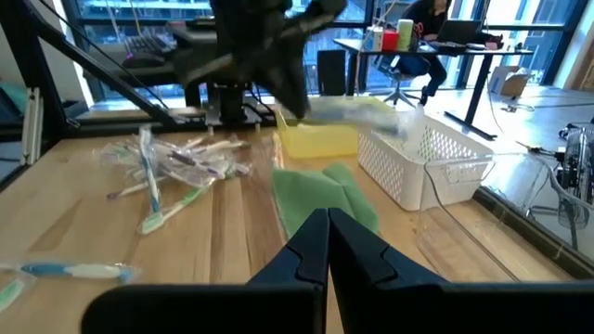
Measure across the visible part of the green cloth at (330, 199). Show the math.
True span: about 13.0 cm
Edge pixels: (277, 202), (366, 197)
Span in pixels = sqrt((366 - 277)^2 + (202 - 197)^2) = 89 px
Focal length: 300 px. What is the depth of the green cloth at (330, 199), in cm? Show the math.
Distance = focal length * true span / span in pixels = 300 * 13.0 / 89 = 43.8 cm
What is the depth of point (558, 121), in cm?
332.0
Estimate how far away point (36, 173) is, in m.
0.499
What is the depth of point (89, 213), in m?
0.415
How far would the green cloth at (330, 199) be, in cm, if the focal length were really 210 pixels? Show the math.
Distance = focal length * true span / span in pixels = 210 * 13.0 / 89 = 30.7 cm
